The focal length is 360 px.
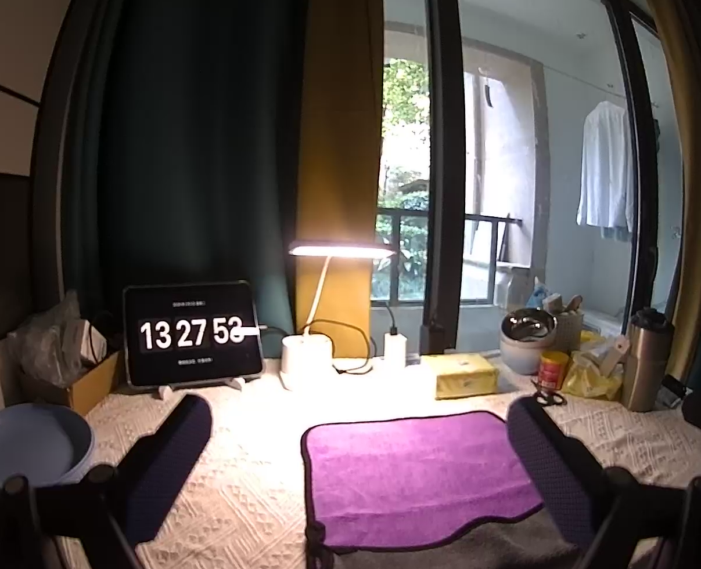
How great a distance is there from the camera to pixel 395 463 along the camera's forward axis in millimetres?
395

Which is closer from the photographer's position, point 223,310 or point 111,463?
point 111,463

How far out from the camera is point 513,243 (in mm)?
2550

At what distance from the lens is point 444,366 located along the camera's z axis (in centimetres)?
59.3

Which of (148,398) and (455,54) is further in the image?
(455,54)

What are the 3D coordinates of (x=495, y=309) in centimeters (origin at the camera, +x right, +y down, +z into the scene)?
(105.1, 17.5, 242.3)

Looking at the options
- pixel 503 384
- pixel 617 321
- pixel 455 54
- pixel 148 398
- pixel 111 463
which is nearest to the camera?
pixel 111 463

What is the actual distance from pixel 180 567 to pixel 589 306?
291.0 centimetres

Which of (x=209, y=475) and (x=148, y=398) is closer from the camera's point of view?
(x=209, y=475)

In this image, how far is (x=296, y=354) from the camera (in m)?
0.630

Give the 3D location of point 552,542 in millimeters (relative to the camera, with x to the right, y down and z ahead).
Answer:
(188, 237, 224)

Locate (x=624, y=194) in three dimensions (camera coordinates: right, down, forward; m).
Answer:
(1.493, -0.511, 1.472)

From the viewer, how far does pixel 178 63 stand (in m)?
0.528

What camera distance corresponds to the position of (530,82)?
2.124 m

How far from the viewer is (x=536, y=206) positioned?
7.486 ft

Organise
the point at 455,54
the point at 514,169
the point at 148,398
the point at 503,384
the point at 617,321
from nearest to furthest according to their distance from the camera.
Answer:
the point at 148,398
the point at 503,384
the point at 455,54
the point at 617,321
the point at 514,169

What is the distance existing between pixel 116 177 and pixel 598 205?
224.6cm

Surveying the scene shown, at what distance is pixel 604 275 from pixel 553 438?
2.741 m

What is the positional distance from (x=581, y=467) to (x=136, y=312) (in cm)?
64.5

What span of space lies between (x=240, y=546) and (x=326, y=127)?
0.618m

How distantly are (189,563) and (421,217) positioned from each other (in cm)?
241.3

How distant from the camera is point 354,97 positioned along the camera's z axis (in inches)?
22.66

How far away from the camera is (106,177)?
0.554m
